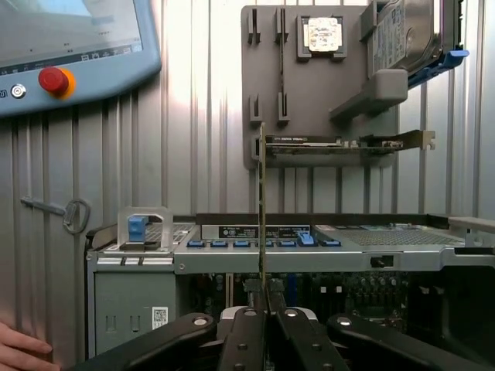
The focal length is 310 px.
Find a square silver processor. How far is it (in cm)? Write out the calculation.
Location: (323, 30)
Edge pixels: (325, 18), (325, 52)
Size in pixels = 52 - 18 = 34 px
Actual size: about 4.4 cm
Depth = focal length * actual size / size in pixels = 310 * 4.4 / 34 = 40.1 cm
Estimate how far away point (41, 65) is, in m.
0.367
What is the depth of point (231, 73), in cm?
41.0
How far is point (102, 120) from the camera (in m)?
0.405
